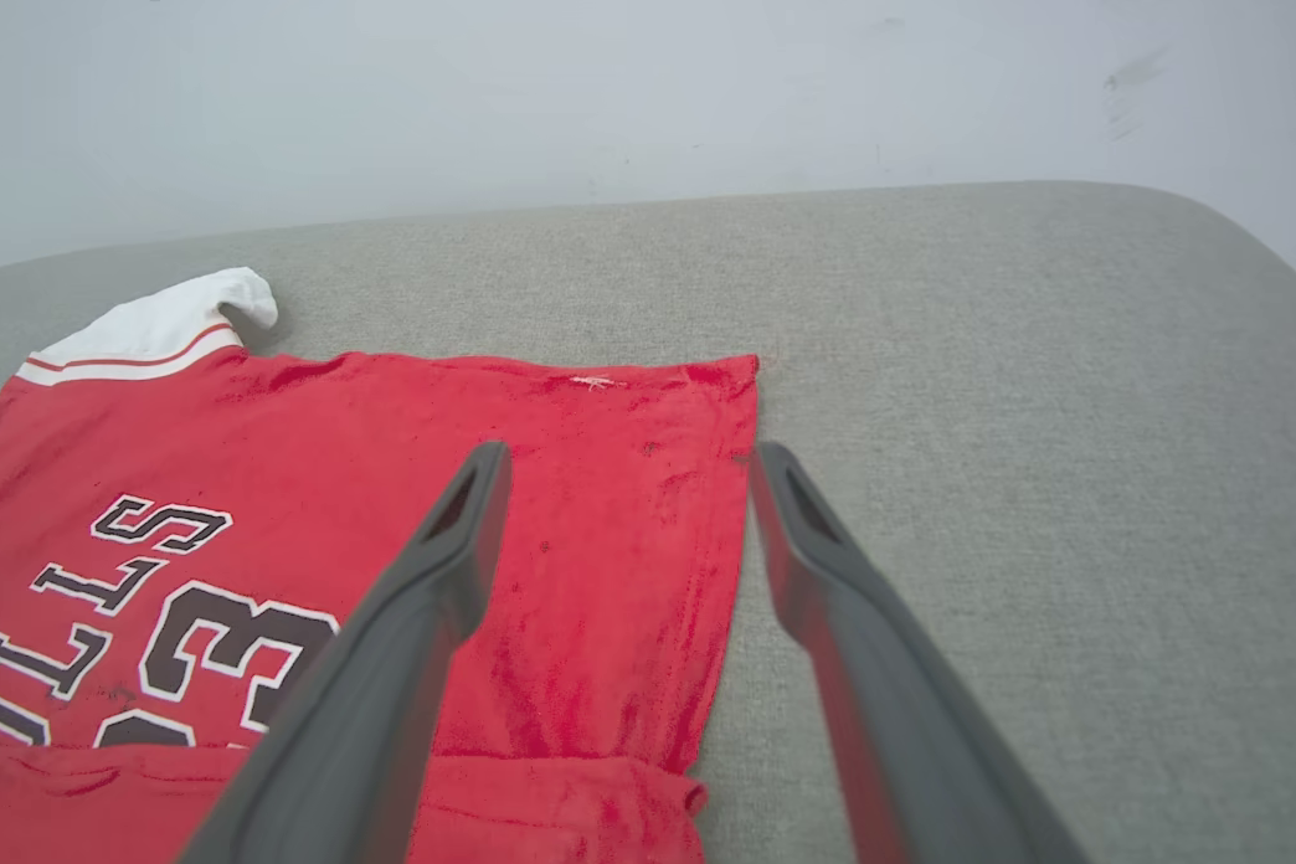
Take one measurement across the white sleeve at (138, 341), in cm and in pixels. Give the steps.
True size ~ 15.4 cm
Endpoints: (30, 381), (271, 293)
Apparent size = sqrt((271 - 30)**2 + (381 - 293)**2) = 257 px
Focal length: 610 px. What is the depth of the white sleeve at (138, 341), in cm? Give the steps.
Depth = focal length * true size / apparent size = 610 * 15.4 / 257 = 36.6 cm
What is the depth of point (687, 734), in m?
0.190
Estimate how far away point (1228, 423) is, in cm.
24.6
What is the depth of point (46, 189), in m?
0.702
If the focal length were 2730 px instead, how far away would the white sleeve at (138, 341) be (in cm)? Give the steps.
Depth = focal length * true size / apparent size = 2730 * 15.4 / 257 = 163.6 cm
